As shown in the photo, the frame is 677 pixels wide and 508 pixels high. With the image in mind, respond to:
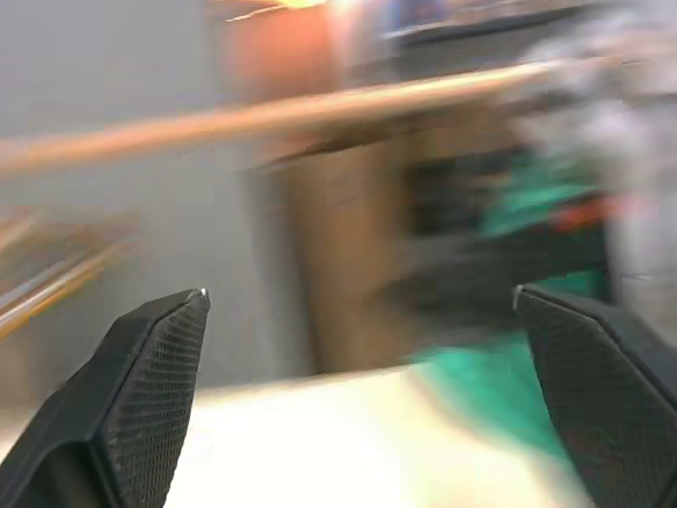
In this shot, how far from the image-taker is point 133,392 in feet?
0.21

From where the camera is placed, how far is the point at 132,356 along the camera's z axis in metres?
0.07

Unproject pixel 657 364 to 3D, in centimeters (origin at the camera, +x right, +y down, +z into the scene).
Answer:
(4.6, 1.6, 6.6)

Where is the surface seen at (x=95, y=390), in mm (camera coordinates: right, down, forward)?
(-34, 19, 62)

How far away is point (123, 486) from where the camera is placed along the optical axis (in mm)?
61

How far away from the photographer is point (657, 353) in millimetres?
69

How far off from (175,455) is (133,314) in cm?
2.6

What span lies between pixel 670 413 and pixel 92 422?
2.98 inches

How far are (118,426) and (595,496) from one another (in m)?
0.08

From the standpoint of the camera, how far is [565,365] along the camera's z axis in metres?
0.09

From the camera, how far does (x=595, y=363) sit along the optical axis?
0.247ft

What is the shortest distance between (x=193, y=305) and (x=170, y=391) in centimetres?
1.9

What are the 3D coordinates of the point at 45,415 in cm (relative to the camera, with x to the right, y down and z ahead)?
(-3.9, 2.2, 5.9)

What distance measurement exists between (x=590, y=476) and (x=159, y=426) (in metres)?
0.07

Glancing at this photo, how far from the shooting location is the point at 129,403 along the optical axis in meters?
0.06

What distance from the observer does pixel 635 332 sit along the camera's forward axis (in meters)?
0.07

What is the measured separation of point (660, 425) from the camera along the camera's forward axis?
0.204 feet
